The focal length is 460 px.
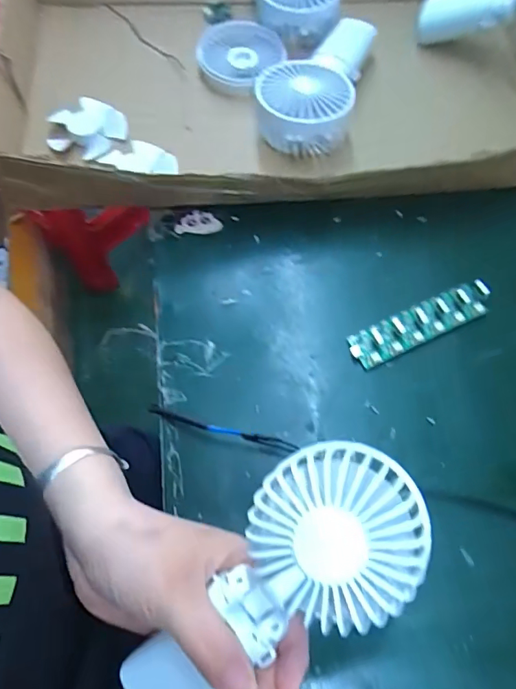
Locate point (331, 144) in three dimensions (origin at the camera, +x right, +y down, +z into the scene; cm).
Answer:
(7.1, -18.4, 45.5)

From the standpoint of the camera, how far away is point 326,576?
19.2 cm

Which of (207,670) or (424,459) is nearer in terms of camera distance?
(207,670)

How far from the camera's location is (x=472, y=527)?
298 millimetres

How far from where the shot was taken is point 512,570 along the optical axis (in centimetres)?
27.9

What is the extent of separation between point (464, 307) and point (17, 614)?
0.355 meters

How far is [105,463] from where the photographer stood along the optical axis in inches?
10.93

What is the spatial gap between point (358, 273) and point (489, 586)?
0.263m

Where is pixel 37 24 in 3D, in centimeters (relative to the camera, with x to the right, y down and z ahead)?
(-24.2, -35.1, 59.2)

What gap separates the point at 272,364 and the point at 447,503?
0.168 m

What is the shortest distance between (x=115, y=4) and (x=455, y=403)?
0.550 m

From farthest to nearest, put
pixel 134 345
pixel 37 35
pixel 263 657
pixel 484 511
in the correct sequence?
1. pixel 134 345
2. pixel 37 35
3. pixel 484 511
4. pixel 263 657

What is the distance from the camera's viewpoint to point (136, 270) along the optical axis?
4.188 ft

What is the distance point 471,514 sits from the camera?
11.91 inches

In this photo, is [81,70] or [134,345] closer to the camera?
[81,70]

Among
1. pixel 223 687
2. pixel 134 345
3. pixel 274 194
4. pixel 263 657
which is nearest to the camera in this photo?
pixel 223 687

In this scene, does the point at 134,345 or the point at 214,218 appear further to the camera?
the point at 134,345

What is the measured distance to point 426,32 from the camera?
52.2 centimetres

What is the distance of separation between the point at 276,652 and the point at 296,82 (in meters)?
0.452

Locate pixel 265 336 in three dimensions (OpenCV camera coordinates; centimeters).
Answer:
(0.8, -0.4, 38.1)

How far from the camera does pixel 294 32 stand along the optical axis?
52.3cm

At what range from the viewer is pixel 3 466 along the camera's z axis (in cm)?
22.4

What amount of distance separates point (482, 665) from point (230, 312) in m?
0.310
